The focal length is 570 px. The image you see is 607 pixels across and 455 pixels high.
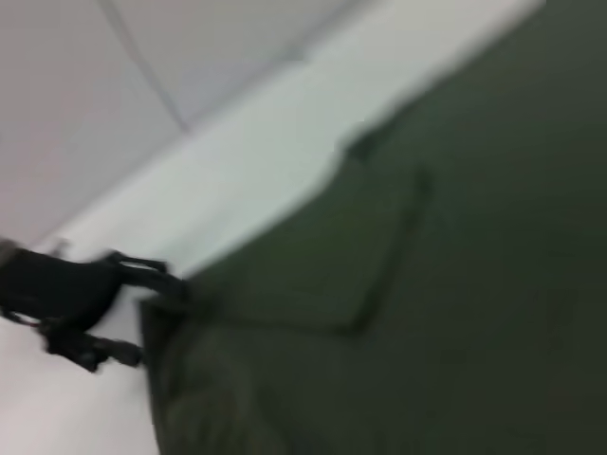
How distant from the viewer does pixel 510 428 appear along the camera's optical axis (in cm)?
32.7

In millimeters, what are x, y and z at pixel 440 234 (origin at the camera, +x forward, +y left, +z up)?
(481, -110, -5)

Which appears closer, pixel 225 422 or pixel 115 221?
pixel 225 422

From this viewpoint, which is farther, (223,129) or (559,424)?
(223,129)

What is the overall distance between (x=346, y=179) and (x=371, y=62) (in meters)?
0.341

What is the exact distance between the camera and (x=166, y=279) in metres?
0.472

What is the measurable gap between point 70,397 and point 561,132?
50.5 centimetres

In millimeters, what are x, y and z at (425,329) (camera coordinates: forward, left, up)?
(408, -82, -72)

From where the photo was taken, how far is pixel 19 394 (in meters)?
0.568

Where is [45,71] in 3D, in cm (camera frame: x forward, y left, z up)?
(73.8, 33.5, 20.0)

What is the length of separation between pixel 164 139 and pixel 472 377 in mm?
625

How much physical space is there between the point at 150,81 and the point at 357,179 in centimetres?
38.0

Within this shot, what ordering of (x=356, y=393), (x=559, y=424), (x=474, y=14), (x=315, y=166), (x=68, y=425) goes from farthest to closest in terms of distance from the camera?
(x=474, y=14)
(x=315, y=166)
(x=68, y=425)
(x=356, y=393)
(x=559, y=424)

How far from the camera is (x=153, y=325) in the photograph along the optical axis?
54.5 centimetres

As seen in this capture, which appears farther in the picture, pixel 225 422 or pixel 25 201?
pixel 25 201

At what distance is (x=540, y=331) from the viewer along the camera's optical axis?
1.202ft

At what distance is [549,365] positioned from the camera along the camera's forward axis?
1.134 feet

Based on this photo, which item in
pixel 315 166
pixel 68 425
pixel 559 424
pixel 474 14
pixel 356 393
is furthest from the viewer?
pixel 474 14

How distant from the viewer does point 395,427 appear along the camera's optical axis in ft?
1.180

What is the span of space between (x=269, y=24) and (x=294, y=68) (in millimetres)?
81

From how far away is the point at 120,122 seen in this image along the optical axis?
810mm

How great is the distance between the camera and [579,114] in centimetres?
53.1

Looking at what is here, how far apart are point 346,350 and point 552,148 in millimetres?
258
